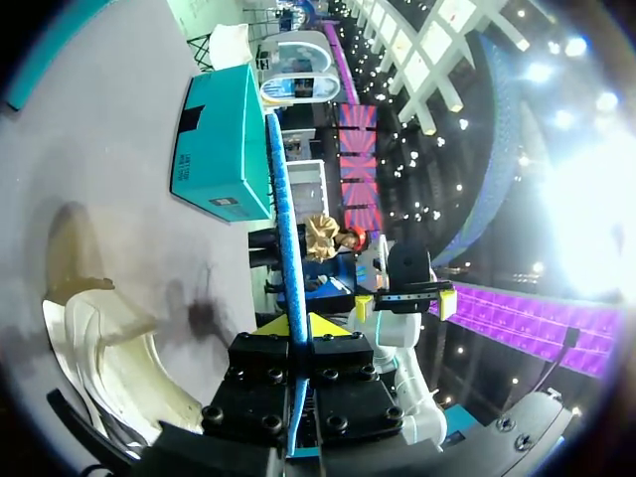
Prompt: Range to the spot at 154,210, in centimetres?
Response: 26.2 cm

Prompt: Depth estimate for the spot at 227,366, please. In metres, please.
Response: 0.452 m

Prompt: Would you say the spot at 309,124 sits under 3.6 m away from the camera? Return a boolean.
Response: False

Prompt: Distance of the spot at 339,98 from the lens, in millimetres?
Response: 6264 mm

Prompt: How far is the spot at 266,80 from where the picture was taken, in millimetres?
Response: 4401 mm

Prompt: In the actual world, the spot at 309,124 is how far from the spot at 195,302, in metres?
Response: 7.422 m

